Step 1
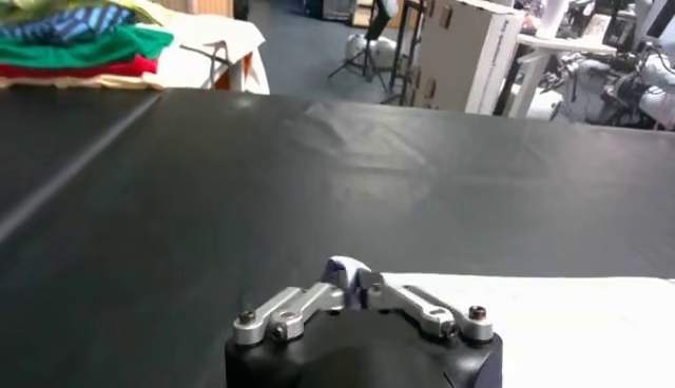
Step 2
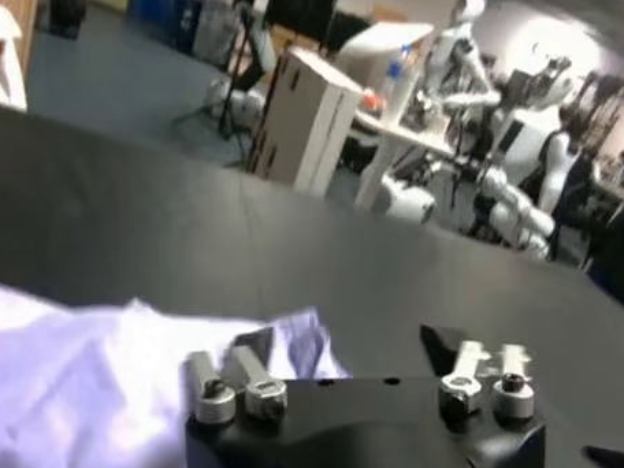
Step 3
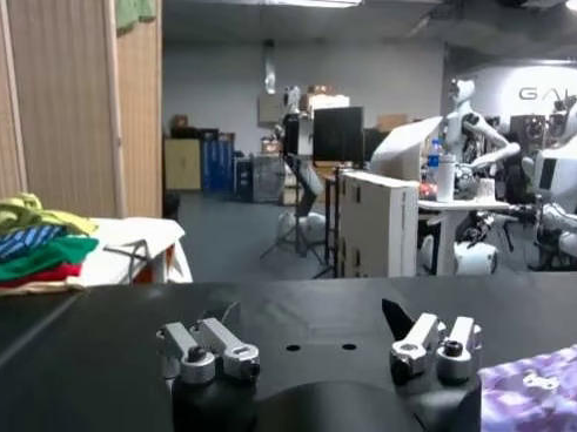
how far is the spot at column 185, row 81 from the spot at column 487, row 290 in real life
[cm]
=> 775.5
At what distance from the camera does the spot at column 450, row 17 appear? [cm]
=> 665.8
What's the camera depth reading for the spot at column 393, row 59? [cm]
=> 692.5
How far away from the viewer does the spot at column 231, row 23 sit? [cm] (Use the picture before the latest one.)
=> 562.6
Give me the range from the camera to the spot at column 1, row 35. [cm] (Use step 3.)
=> 189.1
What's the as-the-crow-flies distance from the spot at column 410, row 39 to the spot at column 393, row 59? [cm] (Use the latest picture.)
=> 44.7
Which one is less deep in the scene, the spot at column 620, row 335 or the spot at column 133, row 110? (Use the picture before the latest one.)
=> spot at column 620, row 335
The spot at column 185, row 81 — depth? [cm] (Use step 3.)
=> 751.2
